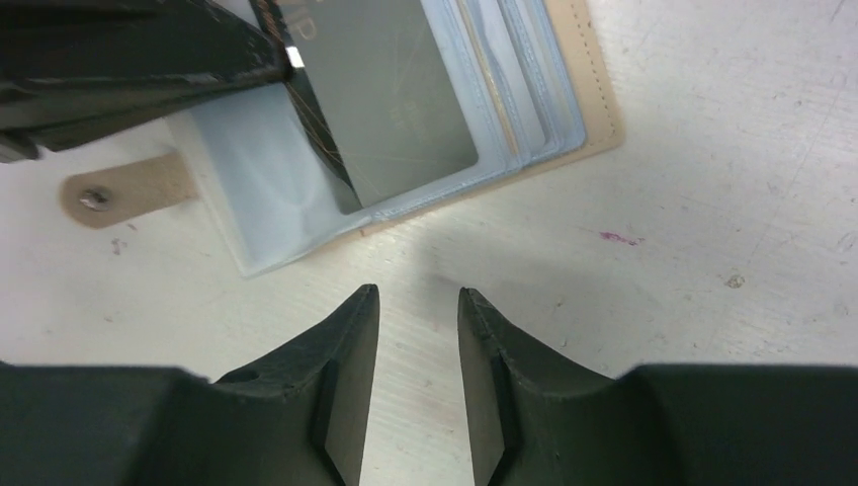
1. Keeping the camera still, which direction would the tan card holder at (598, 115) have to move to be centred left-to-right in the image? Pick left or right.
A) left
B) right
A
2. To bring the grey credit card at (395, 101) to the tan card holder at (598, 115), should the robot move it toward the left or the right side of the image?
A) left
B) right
B
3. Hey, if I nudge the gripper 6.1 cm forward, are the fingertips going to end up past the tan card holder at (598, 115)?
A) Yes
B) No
A
